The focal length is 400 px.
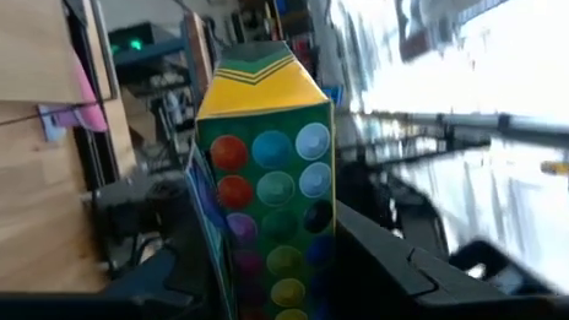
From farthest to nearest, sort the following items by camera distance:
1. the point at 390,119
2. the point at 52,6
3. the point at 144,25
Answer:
the point at 390,119 → the point at 144,25 → the point at 52,6

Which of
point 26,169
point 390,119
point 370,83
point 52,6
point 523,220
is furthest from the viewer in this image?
point 370,83

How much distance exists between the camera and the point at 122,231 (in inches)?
23.72

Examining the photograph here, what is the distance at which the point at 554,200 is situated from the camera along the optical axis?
9.434 ft

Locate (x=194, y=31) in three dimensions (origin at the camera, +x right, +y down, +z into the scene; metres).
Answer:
(-0.389, -0.554, 1.663)

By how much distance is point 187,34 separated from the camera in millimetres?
1668

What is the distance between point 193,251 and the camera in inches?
2.82

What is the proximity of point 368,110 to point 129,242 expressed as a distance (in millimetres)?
4500

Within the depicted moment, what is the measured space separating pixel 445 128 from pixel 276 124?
3.384m

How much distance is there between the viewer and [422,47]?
3.965 metres

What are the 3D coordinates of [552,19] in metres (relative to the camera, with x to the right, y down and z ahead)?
(1.593, -0.846, 2.493)

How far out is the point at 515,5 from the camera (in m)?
2.763

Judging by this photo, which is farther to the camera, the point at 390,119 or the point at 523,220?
the point at 390,119

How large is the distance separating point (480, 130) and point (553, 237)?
2.911 ft

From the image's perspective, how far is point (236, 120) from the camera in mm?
71

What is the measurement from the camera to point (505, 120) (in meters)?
2.567

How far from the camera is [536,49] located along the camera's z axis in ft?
8.586

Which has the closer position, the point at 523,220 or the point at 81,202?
the point at 81,202

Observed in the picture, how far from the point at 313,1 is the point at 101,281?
5002 mm

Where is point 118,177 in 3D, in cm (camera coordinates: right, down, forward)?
(-28.5, 3.0, 65.9)

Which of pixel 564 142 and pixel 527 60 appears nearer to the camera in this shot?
pixel 564 142

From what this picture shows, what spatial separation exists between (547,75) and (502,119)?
14.14 inches

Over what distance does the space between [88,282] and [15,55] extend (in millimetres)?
382
